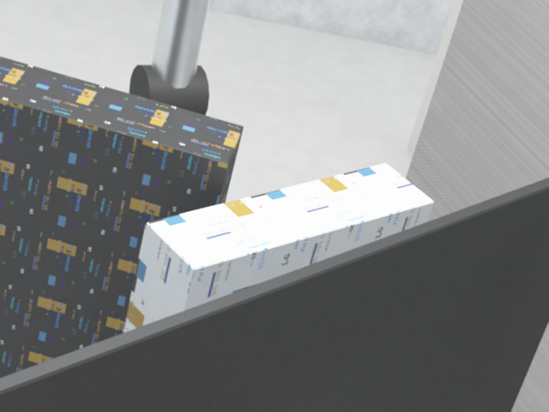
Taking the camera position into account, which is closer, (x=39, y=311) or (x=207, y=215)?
(x=207, y=215)

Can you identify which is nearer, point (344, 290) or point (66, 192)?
point (344, 290)

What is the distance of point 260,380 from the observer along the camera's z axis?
2.138ft

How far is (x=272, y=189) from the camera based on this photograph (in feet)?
9.711

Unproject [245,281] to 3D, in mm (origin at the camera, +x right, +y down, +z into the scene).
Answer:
(-18, 48, 869)

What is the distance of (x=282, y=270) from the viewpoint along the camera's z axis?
88.8 centimetres

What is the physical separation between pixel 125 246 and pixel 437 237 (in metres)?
0.310

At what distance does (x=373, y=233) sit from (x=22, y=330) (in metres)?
0.268

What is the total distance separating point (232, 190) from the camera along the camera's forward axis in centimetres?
291.9

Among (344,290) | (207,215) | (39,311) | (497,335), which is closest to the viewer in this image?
(344,290)

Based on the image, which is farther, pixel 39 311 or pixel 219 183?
pixel 39 311

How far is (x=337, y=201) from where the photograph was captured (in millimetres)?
928

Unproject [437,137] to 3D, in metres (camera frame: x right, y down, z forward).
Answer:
(0.174, -0.073, 1.472)

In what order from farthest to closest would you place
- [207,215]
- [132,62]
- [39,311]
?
1. [132,62]
2. [39,311]
3. [207,215]

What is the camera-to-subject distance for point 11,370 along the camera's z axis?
3.341 ft

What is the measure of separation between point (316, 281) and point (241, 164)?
7.824 feet

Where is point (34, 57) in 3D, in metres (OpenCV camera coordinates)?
(-0.559, -0.347, 3.211)

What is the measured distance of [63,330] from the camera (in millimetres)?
991

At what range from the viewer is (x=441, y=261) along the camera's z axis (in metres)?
0.712

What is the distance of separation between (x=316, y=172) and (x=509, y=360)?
2.217 m

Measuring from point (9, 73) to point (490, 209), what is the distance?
1.218 feet

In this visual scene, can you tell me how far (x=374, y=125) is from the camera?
130.01 inches

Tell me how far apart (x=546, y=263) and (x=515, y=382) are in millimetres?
105
